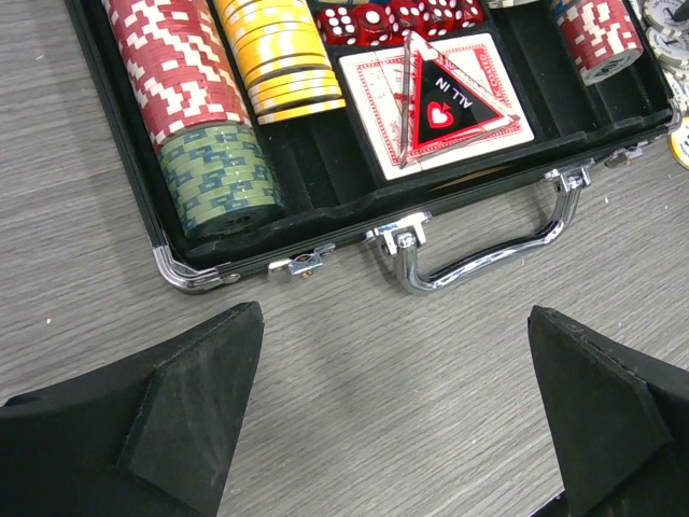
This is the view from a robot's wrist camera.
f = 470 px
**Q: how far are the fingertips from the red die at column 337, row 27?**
The red die at column 337, row 27 is 0.153 meters away.

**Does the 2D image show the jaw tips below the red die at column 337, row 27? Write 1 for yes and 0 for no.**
1.

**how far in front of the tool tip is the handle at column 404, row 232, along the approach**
Estimated 0.062 meters.

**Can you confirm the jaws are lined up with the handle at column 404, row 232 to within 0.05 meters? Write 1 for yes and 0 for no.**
1

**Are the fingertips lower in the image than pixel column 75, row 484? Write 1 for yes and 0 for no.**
0.

